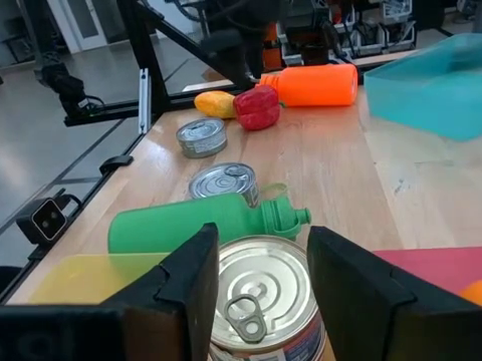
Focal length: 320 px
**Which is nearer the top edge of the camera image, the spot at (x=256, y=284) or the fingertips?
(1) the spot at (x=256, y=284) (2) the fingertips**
2

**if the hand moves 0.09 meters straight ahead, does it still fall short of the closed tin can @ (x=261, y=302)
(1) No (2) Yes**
1

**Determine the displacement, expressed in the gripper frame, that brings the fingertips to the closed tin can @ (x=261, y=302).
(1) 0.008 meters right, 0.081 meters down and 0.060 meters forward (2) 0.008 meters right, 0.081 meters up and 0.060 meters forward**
1

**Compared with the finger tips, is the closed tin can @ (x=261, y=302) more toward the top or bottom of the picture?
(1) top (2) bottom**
2

